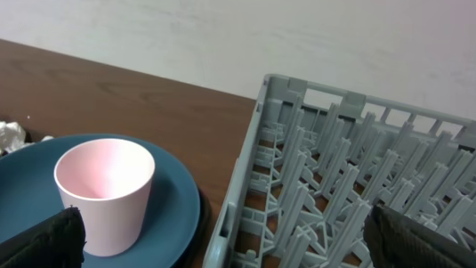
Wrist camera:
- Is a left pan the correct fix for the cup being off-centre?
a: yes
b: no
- a
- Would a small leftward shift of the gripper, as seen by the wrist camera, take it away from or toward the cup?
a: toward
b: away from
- a
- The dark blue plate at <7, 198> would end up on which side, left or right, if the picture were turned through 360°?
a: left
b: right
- a
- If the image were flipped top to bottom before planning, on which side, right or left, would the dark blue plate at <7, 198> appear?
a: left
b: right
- a
